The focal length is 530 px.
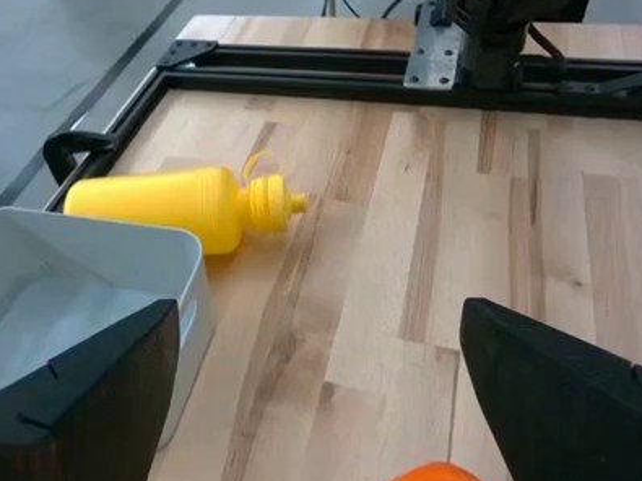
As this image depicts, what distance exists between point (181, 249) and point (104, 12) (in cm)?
293.3

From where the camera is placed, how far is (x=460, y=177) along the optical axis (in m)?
0.49

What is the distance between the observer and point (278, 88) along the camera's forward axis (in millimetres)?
587

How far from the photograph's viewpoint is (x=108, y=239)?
383 mm

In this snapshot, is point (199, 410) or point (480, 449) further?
point (199, 410)

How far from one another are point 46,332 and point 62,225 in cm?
9.0

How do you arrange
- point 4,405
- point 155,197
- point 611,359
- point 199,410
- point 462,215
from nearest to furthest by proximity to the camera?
1. point 4,405
2. point 611,359
3. point 199,410
4. point 155,197
5. point 462,215

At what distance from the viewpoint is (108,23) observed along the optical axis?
2.68m

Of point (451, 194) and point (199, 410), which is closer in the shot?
point (199, 410)

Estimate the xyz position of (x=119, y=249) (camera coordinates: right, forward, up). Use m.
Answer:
(-0.153, 0.388, -0.007)

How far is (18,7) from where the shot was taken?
114.94 inches

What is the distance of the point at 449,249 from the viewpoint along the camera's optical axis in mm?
434

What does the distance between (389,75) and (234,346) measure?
34.6 cm

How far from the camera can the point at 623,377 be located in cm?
7.5

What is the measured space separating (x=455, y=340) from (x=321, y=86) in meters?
0.32

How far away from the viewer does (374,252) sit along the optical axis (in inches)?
17.25

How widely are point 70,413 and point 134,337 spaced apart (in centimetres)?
2.3

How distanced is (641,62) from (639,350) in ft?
1.09

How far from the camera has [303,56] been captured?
612 mm

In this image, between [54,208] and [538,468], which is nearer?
[538,468]

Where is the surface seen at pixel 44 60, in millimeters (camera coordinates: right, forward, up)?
(-1387, 2497, 902)

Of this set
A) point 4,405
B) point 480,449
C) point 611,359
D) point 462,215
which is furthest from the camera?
point 462,215

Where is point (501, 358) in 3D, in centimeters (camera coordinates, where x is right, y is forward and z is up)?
(3.1, 9.5, -2.0)
